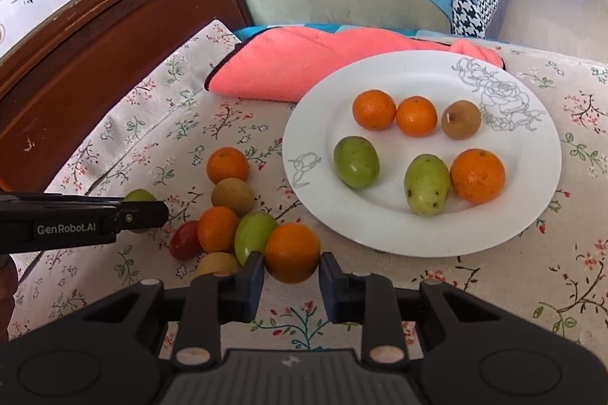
Operator: Width of the green fruit at (x=356, y=159) please.
Robot: 28mm
Operator: How far does the wooden furniture at (x=17, y=127) lie from the point of view of this shot?
Robot: 275mm
Operator: Quick check: how far is the orange at (x=476, y=171) from the wooden furniture at (x=17, y=127)?
Robot: 430mm
Operator: Quick one: the plate at (x=518, y=129) or the orange at (x=476, y=171), which is farther out from the camera?
Robot: the plate
